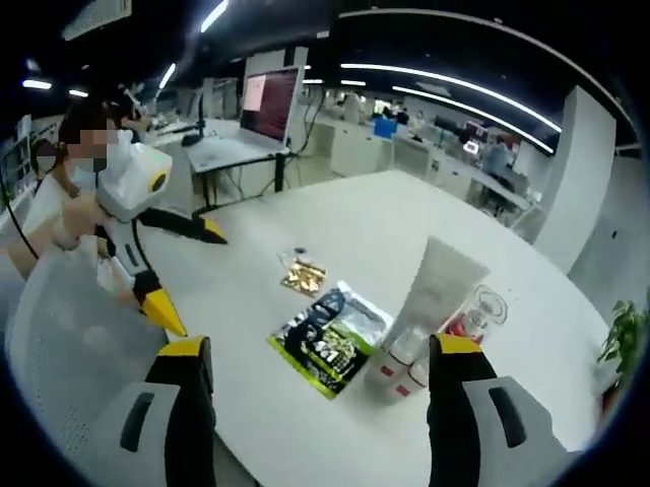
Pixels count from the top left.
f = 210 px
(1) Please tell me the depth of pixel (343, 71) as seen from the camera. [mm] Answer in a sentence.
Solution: Measured from the camera, pixel (343, 71) is 3952 mm away.
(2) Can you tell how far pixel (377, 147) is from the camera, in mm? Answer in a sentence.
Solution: The distance from the camera to pixel (377, 147) is 2365 mm.
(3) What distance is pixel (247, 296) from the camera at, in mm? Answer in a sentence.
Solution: Measured from the camera, pixel (247, 296) is 316 mm away.
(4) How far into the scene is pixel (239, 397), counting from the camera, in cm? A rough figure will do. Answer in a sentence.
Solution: Pixel (239, 397) appears at a camera distance of 19 cm.
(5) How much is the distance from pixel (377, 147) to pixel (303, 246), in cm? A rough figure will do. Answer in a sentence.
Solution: The actual distance between pixel (377, 147) and pixel (303, 246) is close to 237 cm.
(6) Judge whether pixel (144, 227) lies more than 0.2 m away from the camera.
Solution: yes
